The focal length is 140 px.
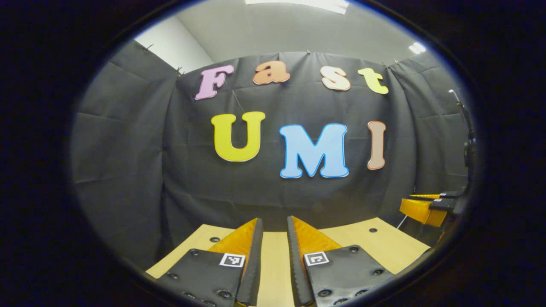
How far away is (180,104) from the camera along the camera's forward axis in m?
0.82

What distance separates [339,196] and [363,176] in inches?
8.95

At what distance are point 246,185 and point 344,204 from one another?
700mm

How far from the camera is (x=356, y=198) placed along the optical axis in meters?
0.78

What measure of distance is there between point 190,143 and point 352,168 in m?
1.12

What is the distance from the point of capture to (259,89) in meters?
0.86

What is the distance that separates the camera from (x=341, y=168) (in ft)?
2.58

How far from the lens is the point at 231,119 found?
850mm

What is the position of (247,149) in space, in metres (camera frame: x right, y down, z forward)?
(-0.161, -0.035, 0.847)

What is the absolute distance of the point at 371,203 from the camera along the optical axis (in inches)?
30.43

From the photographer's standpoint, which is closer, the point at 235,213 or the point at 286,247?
the point at 286,247

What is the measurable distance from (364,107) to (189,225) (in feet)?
5.50

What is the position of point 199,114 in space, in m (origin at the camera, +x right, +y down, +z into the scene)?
(-0.532, -0.334, 0.836)

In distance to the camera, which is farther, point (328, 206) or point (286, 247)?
point (328, 206)

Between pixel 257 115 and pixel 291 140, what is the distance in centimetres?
29.2

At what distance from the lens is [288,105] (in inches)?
33.20

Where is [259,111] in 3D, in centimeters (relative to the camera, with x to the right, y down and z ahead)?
(-9.0, -32.5, 86.0)

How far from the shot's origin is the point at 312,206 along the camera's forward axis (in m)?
0.83

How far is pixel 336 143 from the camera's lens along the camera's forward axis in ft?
2.58

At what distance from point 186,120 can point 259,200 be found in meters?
0.84
